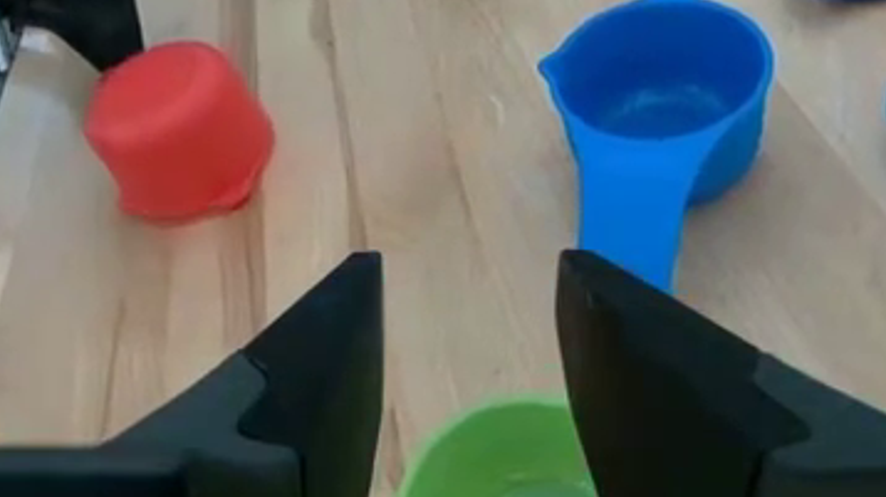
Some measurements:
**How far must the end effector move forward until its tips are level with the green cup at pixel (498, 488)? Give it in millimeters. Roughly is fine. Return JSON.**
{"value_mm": 91}

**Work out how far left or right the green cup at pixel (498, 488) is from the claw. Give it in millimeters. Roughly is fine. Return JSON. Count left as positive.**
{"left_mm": -22}

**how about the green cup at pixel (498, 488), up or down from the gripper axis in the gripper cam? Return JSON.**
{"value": "down"}

